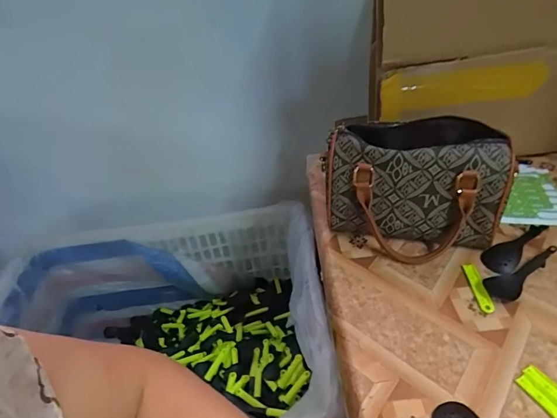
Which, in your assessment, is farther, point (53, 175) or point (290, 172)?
point (290, 172)

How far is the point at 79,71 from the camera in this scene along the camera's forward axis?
878mm

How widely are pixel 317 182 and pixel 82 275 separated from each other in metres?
0.90

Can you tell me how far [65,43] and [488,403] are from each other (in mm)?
922

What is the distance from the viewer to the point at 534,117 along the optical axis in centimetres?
66.3

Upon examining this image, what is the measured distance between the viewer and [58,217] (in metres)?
1.39

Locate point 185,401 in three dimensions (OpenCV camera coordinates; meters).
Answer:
(-0.077, 0.159, 0.322)

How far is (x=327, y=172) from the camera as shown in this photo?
53.7 cm

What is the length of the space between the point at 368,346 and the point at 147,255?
876mm

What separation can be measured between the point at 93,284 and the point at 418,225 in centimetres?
109.8

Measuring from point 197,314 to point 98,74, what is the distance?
0.76 m

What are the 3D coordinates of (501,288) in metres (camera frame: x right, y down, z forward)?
(0.280, 0.100, 0.489)

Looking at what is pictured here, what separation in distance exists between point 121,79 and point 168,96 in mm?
126

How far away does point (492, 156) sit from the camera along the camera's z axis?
0.47m

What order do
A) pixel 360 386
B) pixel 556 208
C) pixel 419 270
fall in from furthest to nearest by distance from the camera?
pixel 556 208 → pixel 419 270 → pixel 360 386

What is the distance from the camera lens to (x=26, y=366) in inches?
9.27

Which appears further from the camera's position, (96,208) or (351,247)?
(96,208)

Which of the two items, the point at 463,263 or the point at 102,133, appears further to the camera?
the point at 102,133

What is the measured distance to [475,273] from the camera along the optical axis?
51.2 centimetres

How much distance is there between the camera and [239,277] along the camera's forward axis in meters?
1.30

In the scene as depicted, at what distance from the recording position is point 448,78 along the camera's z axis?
611mm

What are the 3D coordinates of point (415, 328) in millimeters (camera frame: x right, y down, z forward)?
(161, 140, 459)

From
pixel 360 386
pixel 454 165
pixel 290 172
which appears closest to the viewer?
pixel 360 386
